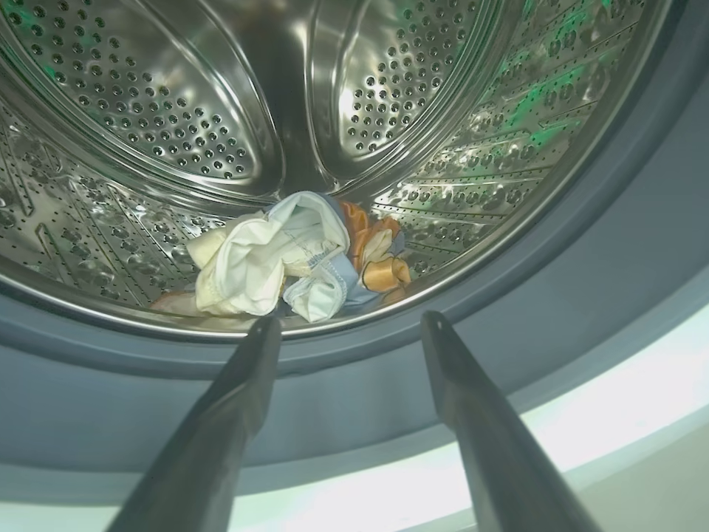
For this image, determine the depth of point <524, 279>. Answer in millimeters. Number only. 172
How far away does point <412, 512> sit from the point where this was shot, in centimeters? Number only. 22.6
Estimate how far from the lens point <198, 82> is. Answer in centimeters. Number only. 35.6
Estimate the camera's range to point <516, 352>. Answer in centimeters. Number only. 16.3
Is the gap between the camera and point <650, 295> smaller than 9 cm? no
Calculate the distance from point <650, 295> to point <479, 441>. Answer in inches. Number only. 4.1
